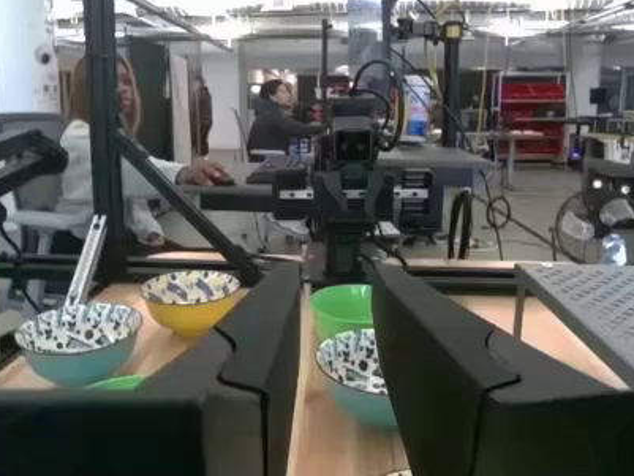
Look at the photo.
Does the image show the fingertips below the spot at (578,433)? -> no
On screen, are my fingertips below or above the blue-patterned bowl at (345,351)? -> above
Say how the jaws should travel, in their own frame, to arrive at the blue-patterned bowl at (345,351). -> right: 4.4 centimetres; down: 25.5 centimetres; forward: 30.9 centimetres
